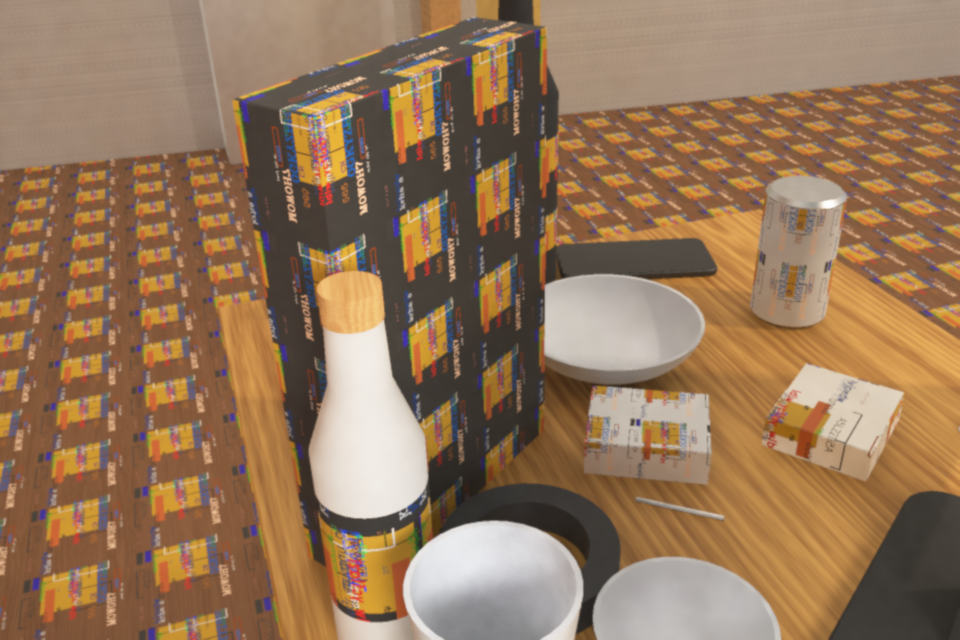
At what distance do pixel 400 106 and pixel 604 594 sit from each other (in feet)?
0.96

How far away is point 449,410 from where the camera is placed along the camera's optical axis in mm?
588

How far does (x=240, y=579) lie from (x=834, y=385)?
108.3 centimetres

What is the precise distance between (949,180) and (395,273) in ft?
9.05

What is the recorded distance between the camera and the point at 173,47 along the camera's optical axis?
304.1 centimetres

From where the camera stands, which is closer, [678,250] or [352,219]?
[352,219]

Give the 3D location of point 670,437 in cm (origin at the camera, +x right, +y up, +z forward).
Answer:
(13.4, -8.3, 65.3)

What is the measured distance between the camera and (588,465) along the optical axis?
66.1cm

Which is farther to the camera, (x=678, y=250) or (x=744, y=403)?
(x=678, y=250)

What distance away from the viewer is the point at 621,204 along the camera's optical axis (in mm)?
2723

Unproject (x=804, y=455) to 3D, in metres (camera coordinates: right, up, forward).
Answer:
(0.234, -0.098, 0.669)

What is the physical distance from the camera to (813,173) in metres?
2.88

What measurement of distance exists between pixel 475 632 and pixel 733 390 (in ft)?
1.15

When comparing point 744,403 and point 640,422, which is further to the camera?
point 744,403

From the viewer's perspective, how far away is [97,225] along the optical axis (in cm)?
270.2

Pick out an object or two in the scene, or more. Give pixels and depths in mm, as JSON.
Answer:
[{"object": "bottle", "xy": [366, 466], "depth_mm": 452}, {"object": "bowl", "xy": [618, 328], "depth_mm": 829}]

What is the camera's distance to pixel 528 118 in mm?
568

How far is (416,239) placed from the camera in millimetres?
509
